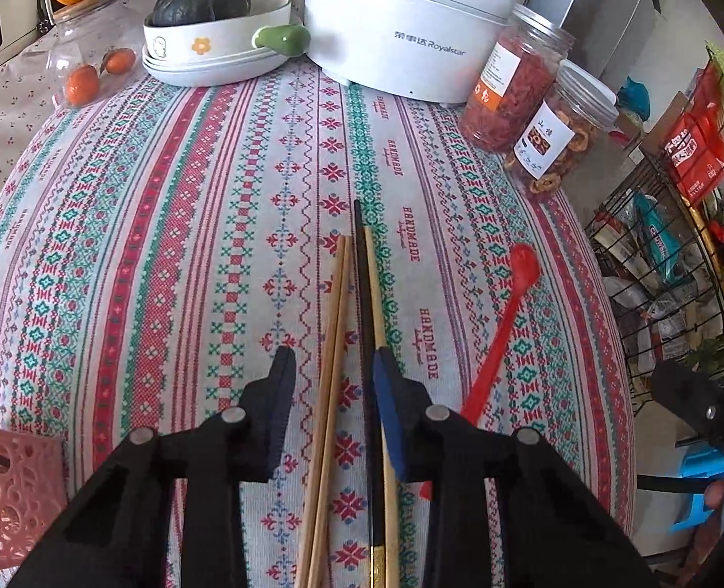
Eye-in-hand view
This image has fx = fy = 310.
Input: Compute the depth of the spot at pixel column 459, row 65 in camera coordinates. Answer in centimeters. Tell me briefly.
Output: 20.6 cm or so.
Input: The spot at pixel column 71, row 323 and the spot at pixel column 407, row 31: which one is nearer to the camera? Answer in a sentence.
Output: The spot at pixel column 71, row 323 is the nearer one.
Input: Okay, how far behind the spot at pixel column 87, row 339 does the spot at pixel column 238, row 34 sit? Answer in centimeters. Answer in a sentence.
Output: I'd say 5.2 cm.
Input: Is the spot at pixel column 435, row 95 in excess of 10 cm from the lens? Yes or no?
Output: yes
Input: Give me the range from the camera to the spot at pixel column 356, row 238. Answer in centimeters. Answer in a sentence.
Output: It's roughly 17.8 cm from the lens.
